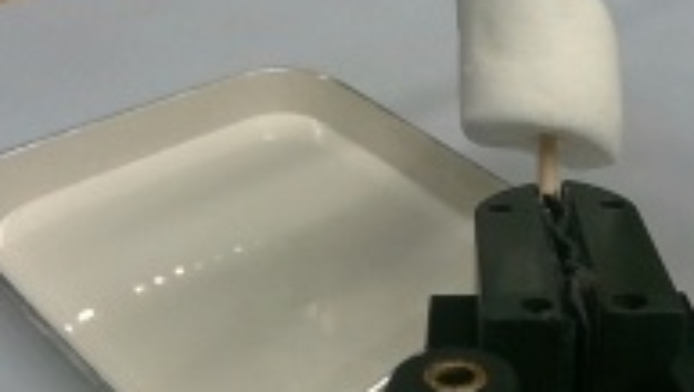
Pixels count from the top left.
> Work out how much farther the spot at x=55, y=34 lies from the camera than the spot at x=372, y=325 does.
13.4 cm.
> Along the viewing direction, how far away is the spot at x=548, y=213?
10.1 cm.
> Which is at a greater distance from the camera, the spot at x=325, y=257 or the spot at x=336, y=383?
The spot at x=325, y=257.
